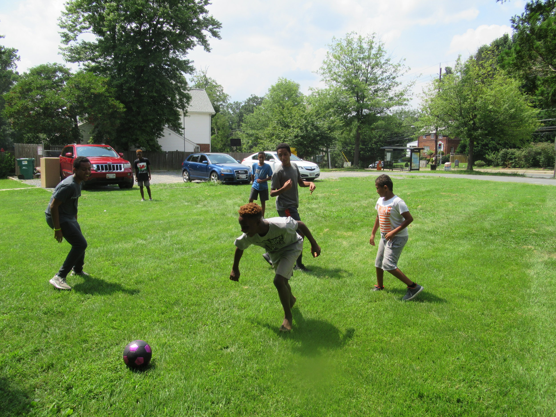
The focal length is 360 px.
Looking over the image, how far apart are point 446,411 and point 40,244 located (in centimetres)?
694

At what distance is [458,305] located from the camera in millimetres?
4285

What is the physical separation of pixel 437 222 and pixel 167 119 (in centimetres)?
2622

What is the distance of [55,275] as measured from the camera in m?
4.86

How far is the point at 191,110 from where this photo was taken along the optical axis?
147 feet

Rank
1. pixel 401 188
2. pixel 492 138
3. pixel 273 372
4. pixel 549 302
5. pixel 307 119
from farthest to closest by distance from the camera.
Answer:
pixel 492 138 → pixel 307 119 → pixel 401 188 → pixel 549 302 → pixel 273 372

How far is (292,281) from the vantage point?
5.04 m

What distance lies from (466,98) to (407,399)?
106 feet

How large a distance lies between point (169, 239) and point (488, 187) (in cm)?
1481

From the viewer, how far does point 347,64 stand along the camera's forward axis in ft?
130

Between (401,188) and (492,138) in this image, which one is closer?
(401,188)

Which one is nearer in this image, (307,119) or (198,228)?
(198,228)

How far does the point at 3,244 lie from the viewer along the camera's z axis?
6.64 m

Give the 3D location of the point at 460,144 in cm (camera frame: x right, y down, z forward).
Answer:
(2534, -892, 4956)

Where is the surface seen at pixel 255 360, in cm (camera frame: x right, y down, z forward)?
(-20, 136, 319)

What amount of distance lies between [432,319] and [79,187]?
484 centimetres

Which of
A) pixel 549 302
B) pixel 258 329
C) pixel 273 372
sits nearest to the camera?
pixel 273 372

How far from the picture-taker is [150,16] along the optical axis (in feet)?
88.5

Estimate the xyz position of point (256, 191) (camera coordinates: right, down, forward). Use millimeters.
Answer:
(-508, -397, 8289)

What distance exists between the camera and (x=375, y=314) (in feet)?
13.4

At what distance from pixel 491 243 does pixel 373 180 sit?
12.8m

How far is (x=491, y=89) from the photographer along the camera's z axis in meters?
29.1

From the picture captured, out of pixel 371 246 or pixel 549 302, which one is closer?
pixel 549 302
